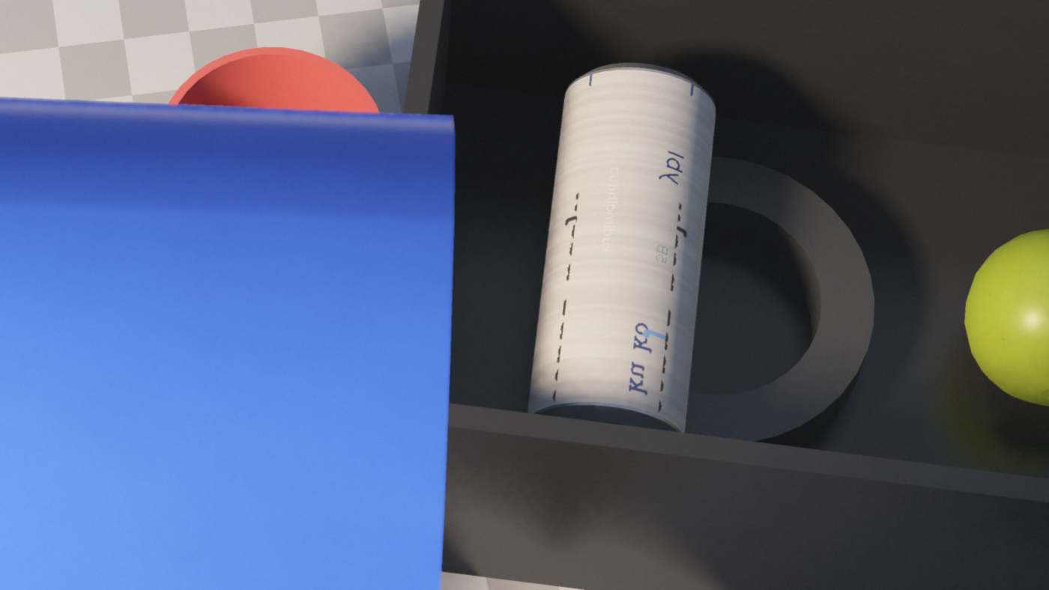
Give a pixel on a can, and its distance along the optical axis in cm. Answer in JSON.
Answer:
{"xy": [624, 248], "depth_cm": 110.4}

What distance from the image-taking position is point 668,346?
1.098 metres

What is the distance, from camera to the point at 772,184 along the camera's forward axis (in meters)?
1.182

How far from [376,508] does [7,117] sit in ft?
0.300

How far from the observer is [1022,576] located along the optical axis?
1083 mm

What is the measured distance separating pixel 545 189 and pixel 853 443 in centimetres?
14.7

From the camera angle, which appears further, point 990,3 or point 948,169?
point 948,169

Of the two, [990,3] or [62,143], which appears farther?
[990,3]

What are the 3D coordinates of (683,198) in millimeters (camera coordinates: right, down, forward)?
(54, -33, 1120)

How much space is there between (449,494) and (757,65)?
0.213 metres

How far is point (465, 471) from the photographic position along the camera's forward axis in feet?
3.473

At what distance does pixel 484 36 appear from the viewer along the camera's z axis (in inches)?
46.80

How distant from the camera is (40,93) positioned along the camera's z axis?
1.213 metres

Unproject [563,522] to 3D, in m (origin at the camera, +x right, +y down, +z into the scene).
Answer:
(0.013, 0.075, 1.087)

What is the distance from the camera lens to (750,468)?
3.385 ft

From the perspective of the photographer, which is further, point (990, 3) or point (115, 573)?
point (990, 3)

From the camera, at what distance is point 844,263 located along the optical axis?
3.834 feet

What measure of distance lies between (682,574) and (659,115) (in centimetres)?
15.6
